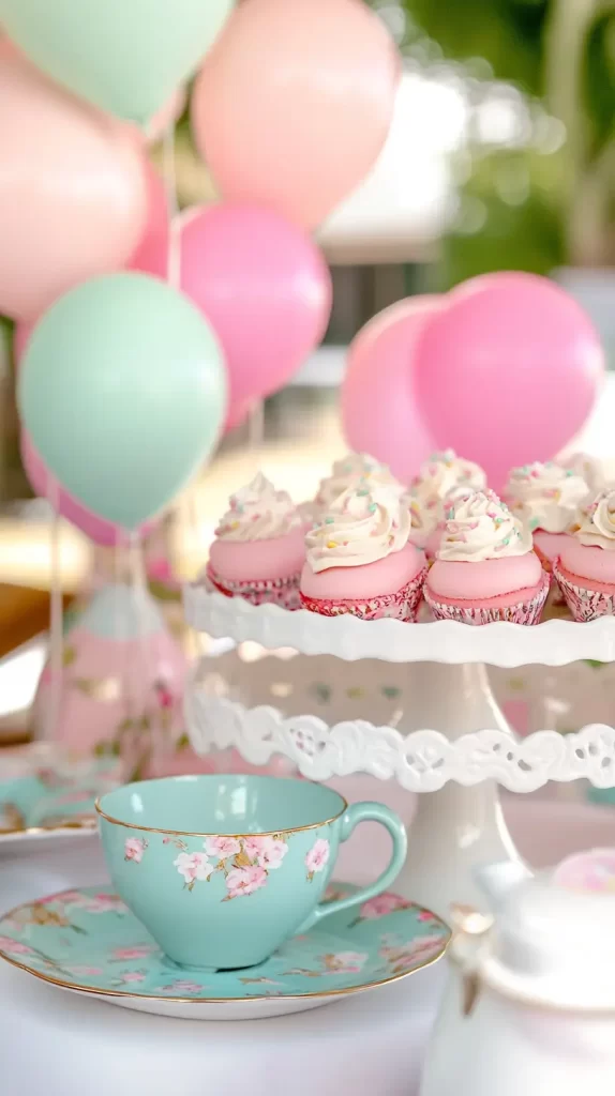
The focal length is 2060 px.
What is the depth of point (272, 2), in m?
1.35
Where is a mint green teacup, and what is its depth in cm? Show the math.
Location: (233, 861)
Edge pixels: (109, 867), (404, 854)
Span in the image = sqrt((404 - 109)**2 + (867 - 854)**2) = 295 px
True span ~ 12.3 cm
Distance from the camera = focal length * true span / span in the image = 2060 * 12.3 / 295 = 85.9 cm
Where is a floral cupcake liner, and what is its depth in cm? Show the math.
Location: (374, 604)
Edge pixels: (304, 608), (420, 598)
Span in the image = sqrt((420 - 304)**2 + (608 - 598)**2) = 116 px
True span ~ 5.5 cm
Distance from the camera = focal length * true span / span in the image = 2060 * 5.5 / 116 = 97.7 cm
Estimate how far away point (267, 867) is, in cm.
85.3
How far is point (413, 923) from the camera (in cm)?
90.7
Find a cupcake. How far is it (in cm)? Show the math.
Location: (258, 547)
Edge pixels: (256, 604), (261, 474)
Span in the image = sqrt((261 - 256)**2 + (604 - 474)**2) = 130 px
True span ~ 6.5 cm
Distance from the camera = focal length * true span / span in the image = 2060 * 6.5 / 130 = 103.0 cm
